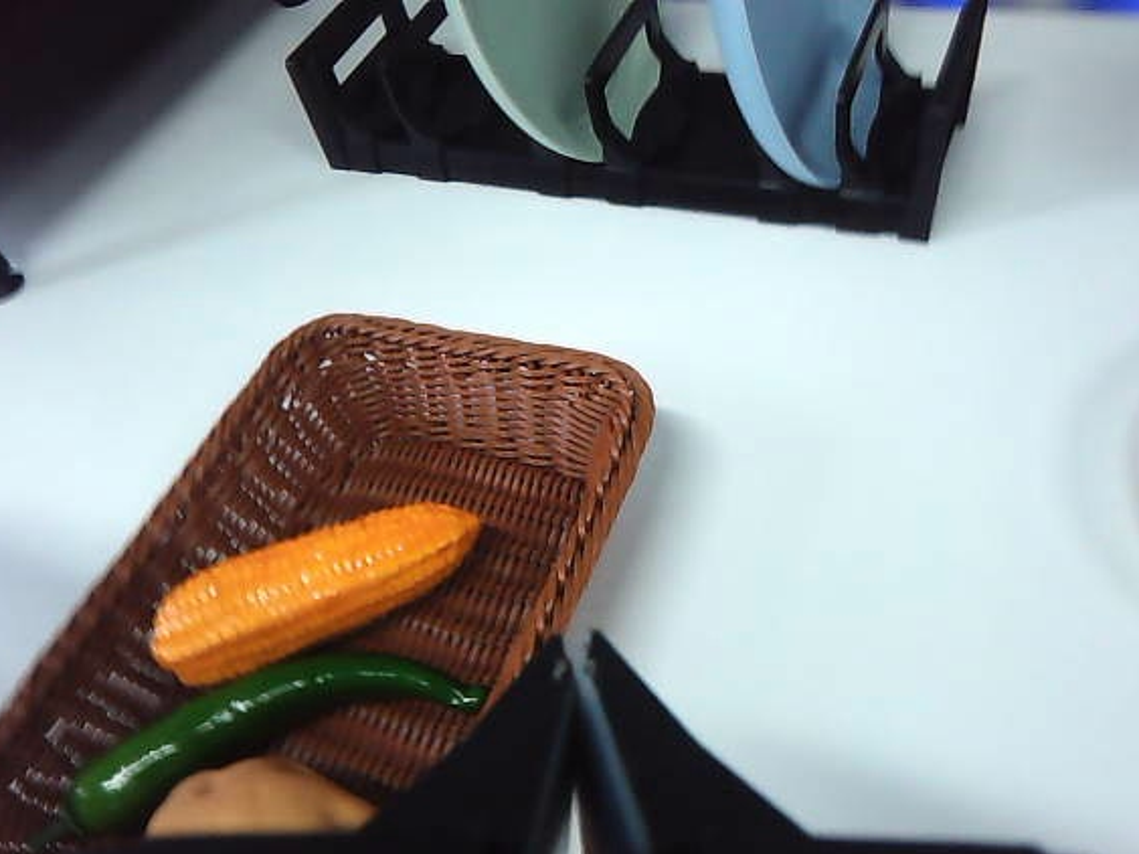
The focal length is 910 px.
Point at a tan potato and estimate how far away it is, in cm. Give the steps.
Location: (266, 794)
Endpoints: (167, 798), (347, 792)
Apparent size = √((347 - 167)² + (798 - 792)²) = 180 px
True size ≈ 6.0 cm
Distance from the camera = focal length · true size / apparent size = 910 · 6.0 / 180 = 30.3 cm
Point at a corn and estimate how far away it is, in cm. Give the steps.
Location: (261, 606)
Endpoints: (152, 651), (475, 517)
Apparent size = √((475 - 152)² + (651 - 517)²) = 350 px
True size ≈ 13.6 cm
Distance from the camera = focal length · true size / apparent size = 910 · 13.6 / 350 = 35.4 cm
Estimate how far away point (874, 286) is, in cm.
50.3
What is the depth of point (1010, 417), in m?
0.437
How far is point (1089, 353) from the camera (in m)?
0.451
